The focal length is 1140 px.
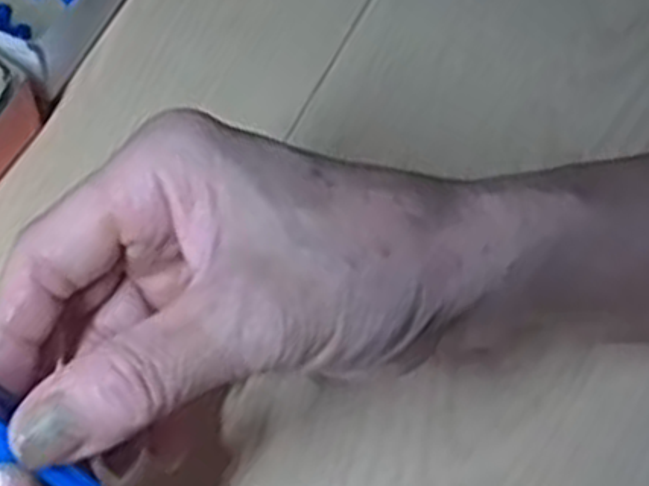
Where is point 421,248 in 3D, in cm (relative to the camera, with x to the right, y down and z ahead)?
(2.4, 0.1, 28.4)

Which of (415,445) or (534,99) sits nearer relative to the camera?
(415,445)

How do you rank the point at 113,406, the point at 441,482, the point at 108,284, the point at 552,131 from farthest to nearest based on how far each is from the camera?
the point at 552,131, the point at 441,482, the point at 108,284, the point at 113,406

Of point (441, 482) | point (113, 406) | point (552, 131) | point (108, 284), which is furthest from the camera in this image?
point (552, 131)

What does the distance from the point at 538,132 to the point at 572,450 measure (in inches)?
4.89

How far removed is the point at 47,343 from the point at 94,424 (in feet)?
0.156

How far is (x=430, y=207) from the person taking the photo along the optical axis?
11.51 inches

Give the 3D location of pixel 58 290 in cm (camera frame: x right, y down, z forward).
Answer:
(-7.1, 1.3, 30.0)

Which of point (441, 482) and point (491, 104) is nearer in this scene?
point (441, 482)

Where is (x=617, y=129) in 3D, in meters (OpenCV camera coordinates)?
(0.111, -0.043, 0.444)

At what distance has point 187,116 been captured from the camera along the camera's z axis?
0.297 meters

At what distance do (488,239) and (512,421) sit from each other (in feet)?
0.354

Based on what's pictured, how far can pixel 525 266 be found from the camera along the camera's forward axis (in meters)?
0.300

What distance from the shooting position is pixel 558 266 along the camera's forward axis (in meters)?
0.307

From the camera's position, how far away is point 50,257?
295 mm

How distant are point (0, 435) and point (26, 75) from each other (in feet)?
0.574

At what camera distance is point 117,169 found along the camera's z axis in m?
0.293

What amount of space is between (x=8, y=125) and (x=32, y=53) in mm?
31

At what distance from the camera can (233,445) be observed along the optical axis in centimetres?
37.2

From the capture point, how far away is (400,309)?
0.285m

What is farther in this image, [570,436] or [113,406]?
[570,436]

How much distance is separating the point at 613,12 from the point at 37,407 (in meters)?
0.302

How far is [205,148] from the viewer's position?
0.955 feet
